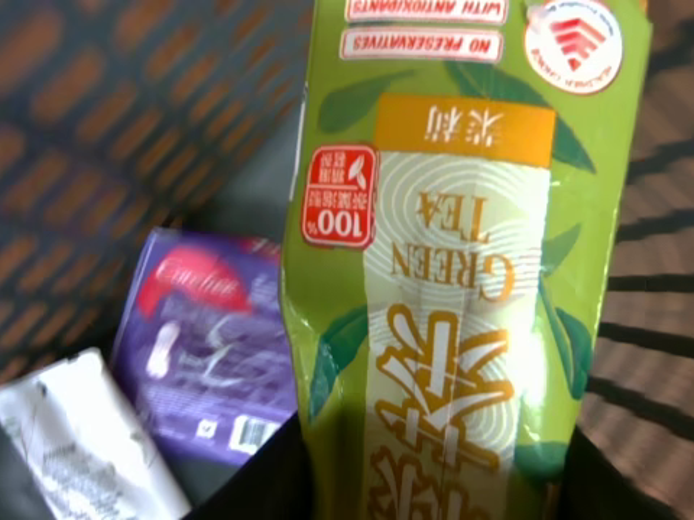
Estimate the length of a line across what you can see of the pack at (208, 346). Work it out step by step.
Physical size: about 12.2 cm
Edge pixels: (195, 455), (221, 239)
Size in pixels = sqrt((221 - 195)^2 + (455 - 239)^2) = 218 px
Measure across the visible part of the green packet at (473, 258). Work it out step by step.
Physical size: about 4.8 cm
Edge pixels: (286, 234), (605, 275)
Size in pixels = sqrt((605 - 286)^2 + (275 - 234)^2) = 322 px
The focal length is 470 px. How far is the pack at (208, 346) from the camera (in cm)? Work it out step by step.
Depth = focal length * physical size / size in pixels = 470 * 12.2 / 218 = 26.3 cm
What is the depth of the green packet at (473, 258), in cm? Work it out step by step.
Depth = focal length * physical size / size in pixels = 470 * 4.8 / 322 = 7.0 cm
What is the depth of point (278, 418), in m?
0.264
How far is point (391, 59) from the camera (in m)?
0.066
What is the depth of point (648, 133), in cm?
19.5
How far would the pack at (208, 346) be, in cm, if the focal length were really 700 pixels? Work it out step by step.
Depth = focal length * physical size / size in pixels = 700 * 12.2 / 218 = 39.2 cm
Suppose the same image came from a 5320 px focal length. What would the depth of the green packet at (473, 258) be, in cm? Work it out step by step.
Depth = focal length * physical size / size in pixels = 5320 * 4.8 / 322 = 79.3 cm
